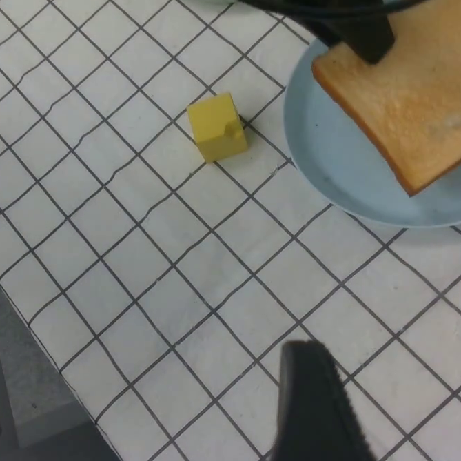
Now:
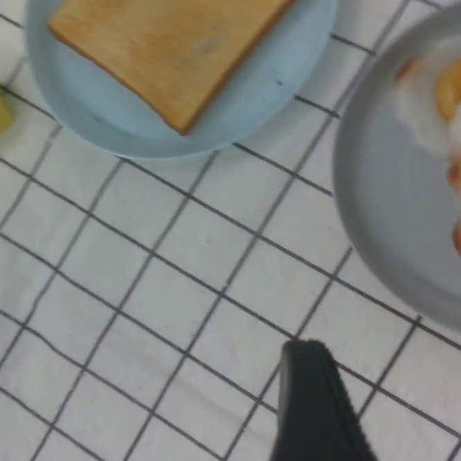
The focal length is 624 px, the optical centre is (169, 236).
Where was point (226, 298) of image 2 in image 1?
[399, 341]
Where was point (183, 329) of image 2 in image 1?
[353, 355]
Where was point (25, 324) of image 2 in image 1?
[215, 310]
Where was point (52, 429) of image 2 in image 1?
[214, 403]
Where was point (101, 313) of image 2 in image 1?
[283, 320]
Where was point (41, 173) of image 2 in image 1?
[260, 195]
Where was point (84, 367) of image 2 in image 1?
[257, 360]
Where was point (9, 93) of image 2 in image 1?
[250, 127]
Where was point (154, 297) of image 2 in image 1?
[334, 320]
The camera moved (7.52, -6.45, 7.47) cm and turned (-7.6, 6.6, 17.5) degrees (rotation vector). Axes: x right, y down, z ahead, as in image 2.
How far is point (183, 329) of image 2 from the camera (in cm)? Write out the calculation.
Same point in image 1: (353, 355)
Lens distortion: small
Without the rotation = (353, 355) rotated by (7.6, -6.6, -17.5) degrees = (290, 222)
Disparity in x = 290 − 183 = 107 px
Pixels from centre = 290 − 169 = 121 px
Depth = (focal length × move right − pixels from centre × move ahead) / disparity = (624 × 7.52 − 121 × 7.47) / 107 = (4692.48 − 903.87) / 107 = 3788.61 / 107 = 35.4 cm
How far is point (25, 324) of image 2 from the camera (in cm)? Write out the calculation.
Same point in image 1: (215, 310)
Lens distortion: small
Without the rotation = (215, 310) rotated by (7.6, -6.6, -17.5) degrees = (151, 222)
Disparity in x = 151 − 25 = 126 px
Pixels from centre = 151 − 169 = -18 px
Depth = (focal length × move right − pixels from centre × move ahead) / disparity = (624 × 7.52 − (-18) × 7.47) / 126 = (4692.48 − (-134.46)) / 126 = 4826.94 / 126 = 38.3 cm
